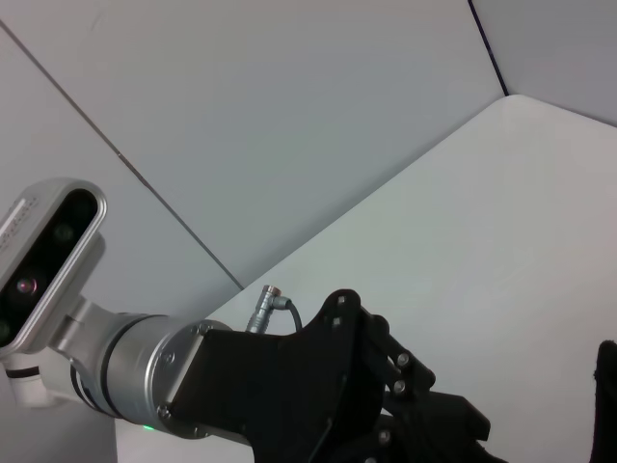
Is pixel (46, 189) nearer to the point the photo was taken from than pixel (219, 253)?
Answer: yes
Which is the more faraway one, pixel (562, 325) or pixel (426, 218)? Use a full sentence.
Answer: Out of pixel (562, 325) and pixel (426, 218), the one further from the camera is pixel (426, 218).
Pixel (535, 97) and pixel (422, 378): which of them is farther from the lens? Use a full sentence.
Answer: Comparing pixel (535, 97) with pixel (422, 378), the object at greater depth is pixel (535, 97).
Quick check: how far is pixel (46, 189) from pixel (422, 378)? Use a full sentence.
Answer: The segment joining pixel (46, 189) and pixel (422, 378) has a length of 21.5 cm.
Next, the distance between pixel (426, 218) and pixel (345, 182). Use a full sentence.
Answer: Taking depth into account, pixel (426, 218) and pixel (345, 182) are 13.3 cm apart.
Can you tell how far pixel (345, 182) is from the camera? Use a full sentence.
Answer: The camera depth at pixel (345, 182) is 71.0 cm.
